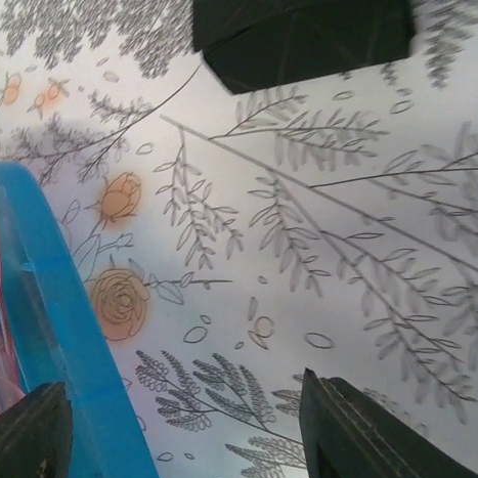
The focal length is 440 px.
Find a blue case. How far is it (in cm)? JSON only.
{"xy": [60, 345], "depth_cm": 12.1}
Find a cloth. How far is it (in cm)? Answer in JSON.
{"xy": [344, 224], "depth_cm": 12.4}
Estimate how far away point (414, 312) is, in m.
0.112
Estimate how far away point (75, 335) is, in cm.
12.5
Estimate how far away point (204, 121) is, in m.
0.153
